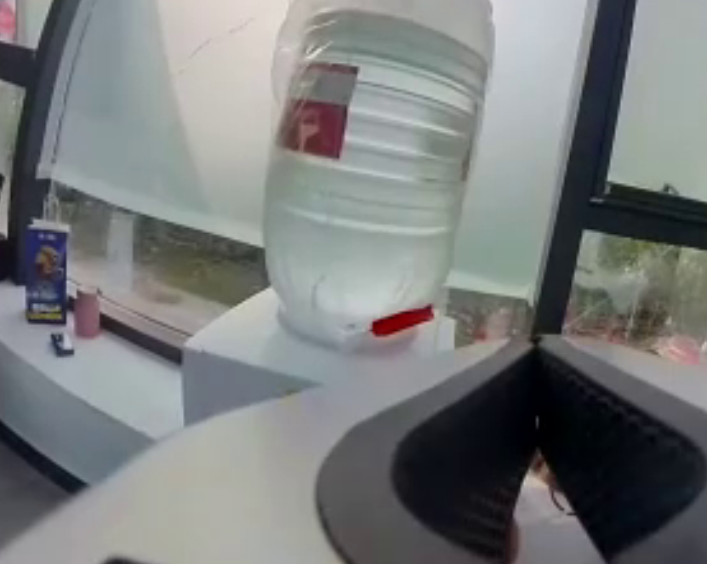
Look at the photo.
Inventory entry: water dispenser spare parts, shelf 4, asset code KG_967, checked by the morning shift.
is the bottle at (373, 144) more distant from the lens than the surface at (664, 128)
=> Nope
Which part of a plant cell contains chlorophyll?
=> The chloroplasts
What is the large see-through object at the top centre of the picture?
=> It is a large clear plastic water jug.
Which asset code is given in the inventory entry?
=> KG_967
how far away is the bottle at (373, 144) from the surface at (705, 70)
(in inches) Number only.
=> 41.7
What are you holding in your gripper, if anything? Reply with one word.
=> Nothing
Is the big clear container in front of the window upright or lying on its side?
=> It is standing upright.
